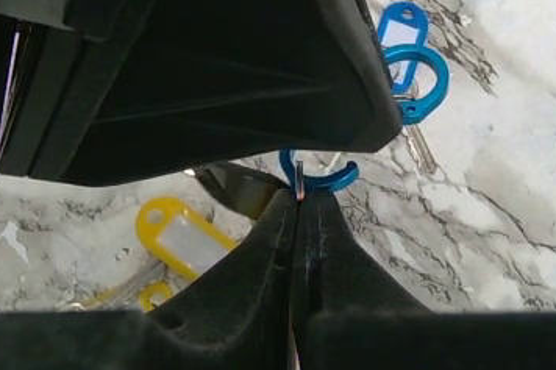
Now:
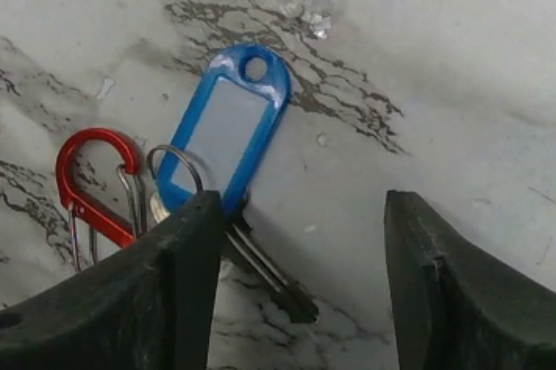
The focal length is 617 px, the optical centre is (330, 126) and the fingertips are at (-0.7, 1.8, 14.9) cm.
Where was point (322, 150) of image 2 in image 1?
[451, 79]
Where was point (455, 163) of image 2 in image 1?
[518, 108]
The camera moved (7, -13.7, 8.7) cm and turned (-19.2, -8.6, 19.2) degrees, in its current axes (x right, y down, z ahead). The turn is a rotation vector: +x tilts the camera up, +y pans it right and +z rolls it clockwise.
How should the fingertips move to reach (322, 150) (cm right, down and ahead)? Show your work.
Match in image 1: (451, 79)
Lens distortion: small
Without the rotation = (451, 79) rotated by (19.2, 8.6, -19.2) degrees = (504, -208)
Shift in y = -208 - 150 = -358 px
Pixels from centre = -208 - 126 = -334 px
Depth = (focal length × move down - pixels from centre × move ahead) / shift = (617 × (-13.7) - (-334) × 8.7) / (-358) = (-8452.9 - (-2905.8)) / (-358) = -5547.1 / (-358) = 15.5 cm
Right of the camera = (x - centre x) × depth / focal length = (322 - 330) × 15.5 / 617 = -0.2 cm
Down from the camera = (y - centre y) × depth / focal length = (150 - 126) × 15.5 / 617 = 0.6 cm
From the fingertips = (right, down, depth) - fingertips = (-0.2, 0.6, 15.5) - (-0.7, 1.8, 14.9) = (0.5, -1.2, 0.6) cm
Would the fingertips close on that exact spot? maybe
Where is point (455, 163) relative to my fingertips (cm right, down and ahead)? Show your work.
Match in image 1: (518, 108)
Lens distortion: small
Without the rotation = (518, 108) rotated by (19.2, 8.6, -19.2) degrees = (589, -204)
Shift in y = -204 - 163 = -367 px
Pixels from centre = -204 - 126 = -330 px
Depth = (focal length × move down - pixels from centre × move ahead) / shift = (617 × (-13.7) - (-330) × 8.7) / (-367) = (-8452.9 - (-2871)) / (-367) = -5581.9 / (-367) = 15.2 cm
Right of the camera = (x - centre x) × depth / focal length = (455 - 330) × 15.2 / 617 = 3.1 cm
Down from the camera = (y - centre y) × depth / focal length = (163 - 126) × 15.2 / 617 = 0.9 cm
From the fingertips = (right, down, depth) - fingertips = (3.1, 0.9, 15.2) - (-0.7, 1.8, 14.9) = (3.8, -0.9, 0.3) cm
Would the fingertips close on that exact spot? maybe
